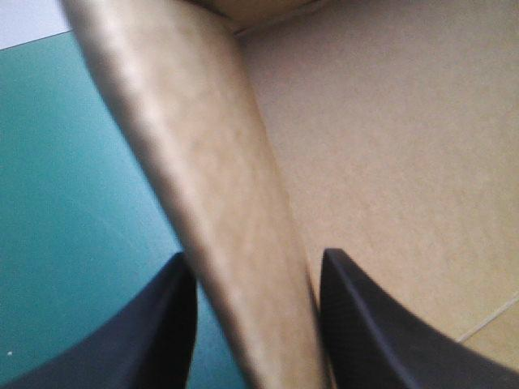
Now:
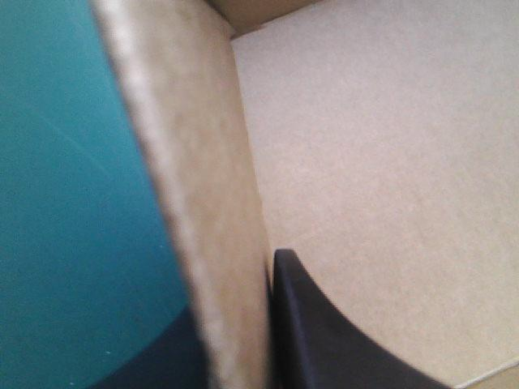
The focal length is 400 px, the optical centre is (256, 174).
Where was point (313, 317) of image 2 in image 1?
on the gripper
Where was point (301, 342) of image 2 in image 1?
on the gripper
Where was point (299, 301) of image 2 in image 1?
on the gripper
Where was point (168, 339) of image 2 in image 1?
on the gripper
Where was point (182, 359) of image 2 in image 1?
on the gripper
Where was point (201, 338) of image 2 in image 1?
on the gripper
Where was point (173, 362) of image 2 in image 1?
on the gripper
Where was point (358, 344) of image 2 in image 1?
on the gripper
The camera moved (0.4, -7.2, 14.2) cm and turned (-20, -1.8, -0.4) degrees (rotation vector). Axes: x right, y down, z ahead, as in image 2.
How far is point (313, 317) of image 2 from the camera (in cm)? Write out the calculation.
In image 1: it moves with the camera, so can't triangulate
Depth by eye ≈ 8.0 cm
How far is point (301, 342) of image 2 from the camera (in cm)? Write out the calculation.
In image 1: it moves with the camera, so can't triangulate
Depth by eye ≈ 7.2 cm
